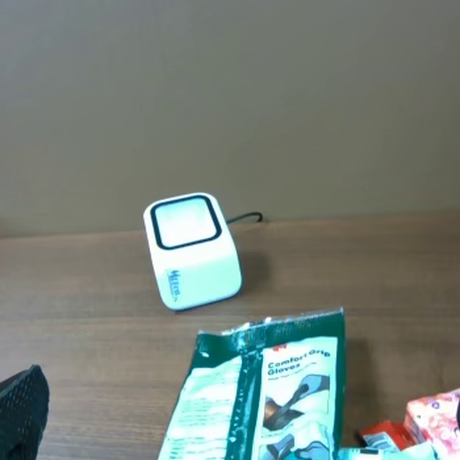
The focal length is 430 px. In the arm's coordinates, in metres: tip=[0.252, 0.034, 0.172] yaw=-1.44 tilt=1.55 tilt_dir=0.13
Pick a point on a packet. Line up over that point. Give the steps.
Packet: at (255, 421)
Where the gripper would land: below the picture
Offset right in the picture ≈ -0.019 m
Offset up in the picture ≈ 0.135 m
Picture right, in the arm's axes = (cos(yaw), sin(yaw)) = (cos(-1.44), sin(-1.44)) = (0.130, -0.991)
Picture up, in the arm's axes = (-sin(yaw), cos(yaw)) = (0.991, 0.130)
Move = offset right × picture right + offset up × picture up = -0.019 × (0.130, -0.991) + 0.135 × (0.991, 0.130) = (0.131, 0.036) m
Target = tip + move = (0.252, 0.034) + (0.131, 0.036) = (0.383, 0.070) m
Length of the move = √(0.131² + 0.036²) = 0.136 m
Lined up already (within 0.02 m)? 0.136 ≥ 0.02, so no
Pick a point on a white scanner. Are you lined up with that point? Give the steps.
White scanner: at (188, 235)
Where the gripper would land: below the picture
Offset right in the picture ≈ -0.088 m
Offset up in the picture ≈ 0.352 m
Picture right, in the arm's axes = (cos(yaw), sin(yaw)) = (cos(-1.44), sin(-1.44)) = (0.130, -0.991)
Picture up, in the arm's axes = (-sin(yaw), cos(yaw)) = (0.991, 0.130)
Move = offset right × picture right + offset up × picture up = -0.088 × (0.130, -0.991) + 0.352 × (0.991, 0.130) = (0.337, 0.133) m
Target = tip + move = (0.252, 0.034) + (0.337, 0.133) = (0.589, 0.167) m
Length of the move = √(0.337² + 0.133²) = 0.362 m
Lined up (within 0.02 m)? 0.362 ≥ 0.02, so no
